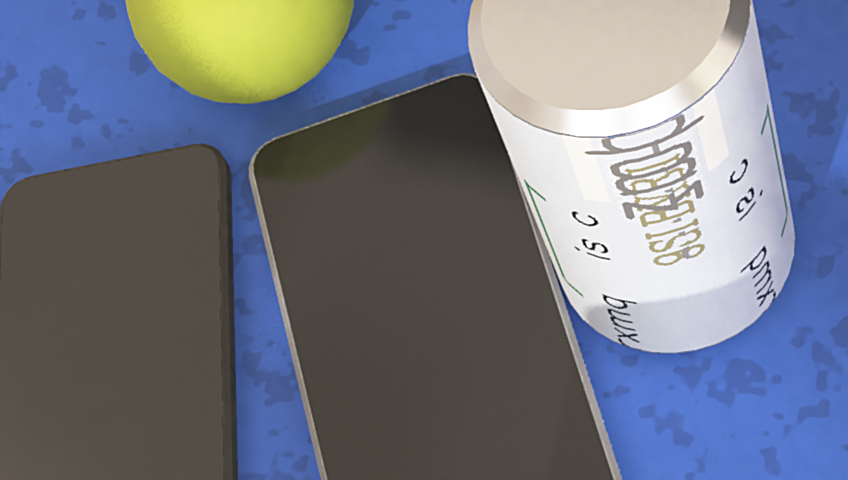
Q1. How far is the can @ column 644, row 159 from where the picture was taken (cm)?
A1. about 47.1 cm

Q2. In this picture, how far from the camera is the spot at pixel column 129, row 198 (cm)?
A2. about 62.1 cm

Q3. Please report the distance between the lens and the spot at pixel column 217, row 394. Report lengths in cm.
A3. about 58.1 cm

